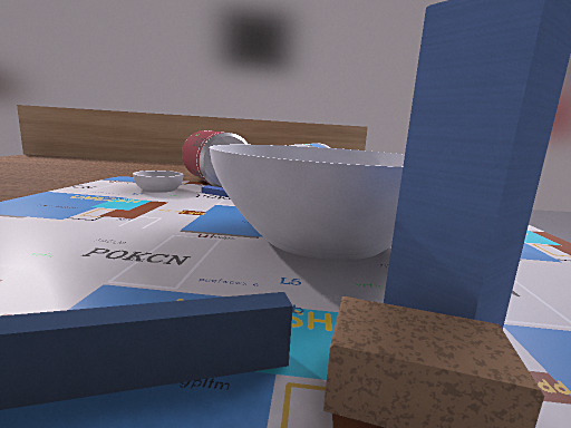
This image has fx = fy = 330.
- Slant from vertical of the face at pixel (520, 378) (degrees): 90 deg
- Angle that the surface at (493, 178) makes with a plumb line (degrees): 0 deg
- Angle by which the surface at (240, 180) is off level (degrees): 69 deg
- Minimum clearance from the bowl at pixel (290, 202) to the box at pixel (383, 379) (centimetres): 6 cm
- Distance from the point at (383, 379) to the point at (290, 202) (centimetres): 10 cm
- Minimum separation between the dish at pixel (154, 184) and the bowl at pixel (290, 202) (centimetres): 14 cm
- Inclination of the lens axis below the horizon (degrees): 14 deg
